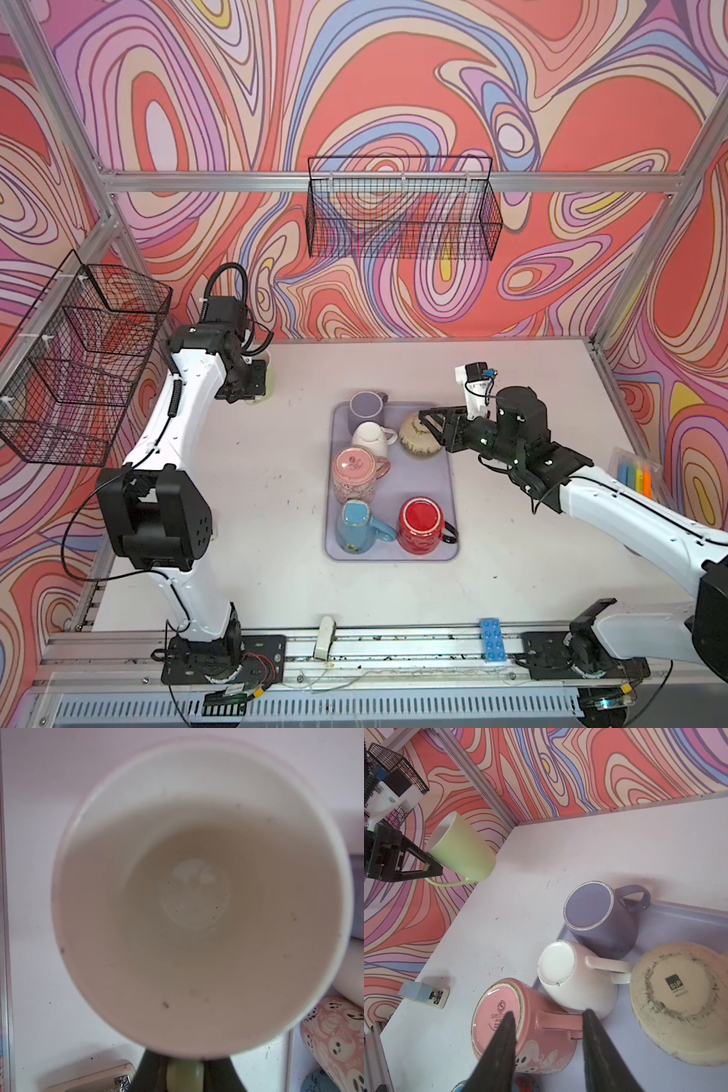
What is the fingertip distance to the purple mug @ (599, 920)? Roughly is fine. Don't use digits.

seven inches

